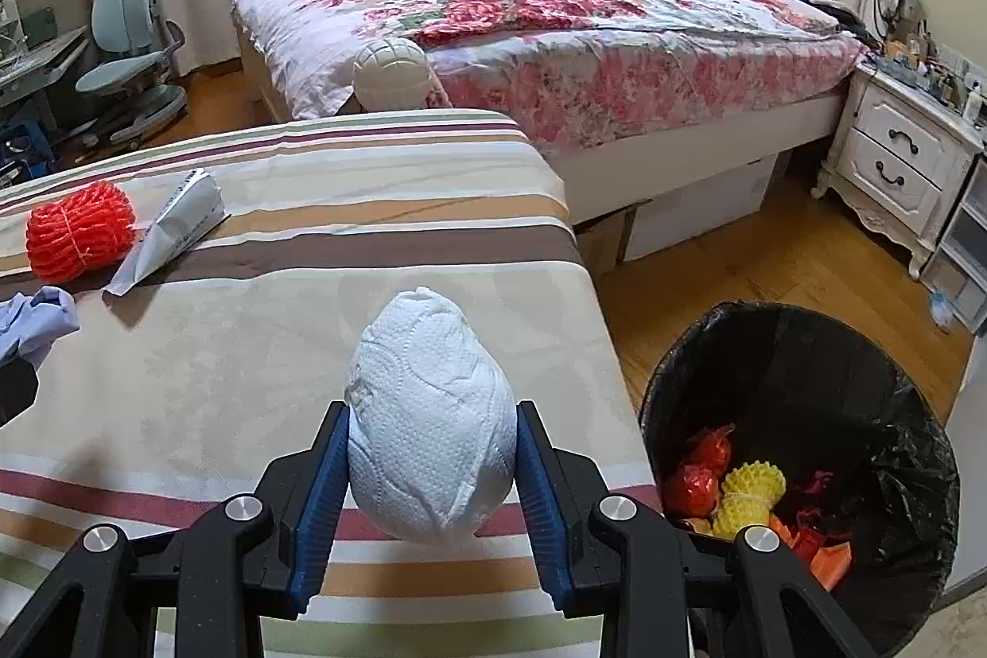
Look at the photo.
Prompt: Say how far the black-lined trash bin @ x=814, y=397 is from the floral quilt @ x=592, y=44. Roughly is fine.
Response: Approximately 58 cm.

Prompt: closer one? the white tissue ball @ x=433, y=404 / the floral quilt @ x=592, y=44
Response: The white tissue ball.

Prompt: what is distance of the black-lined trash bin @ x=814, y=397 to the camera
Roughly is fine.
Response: Approximately 29 cm.

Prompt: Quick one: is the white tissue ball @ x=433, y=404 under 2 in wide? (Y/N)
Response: Y.

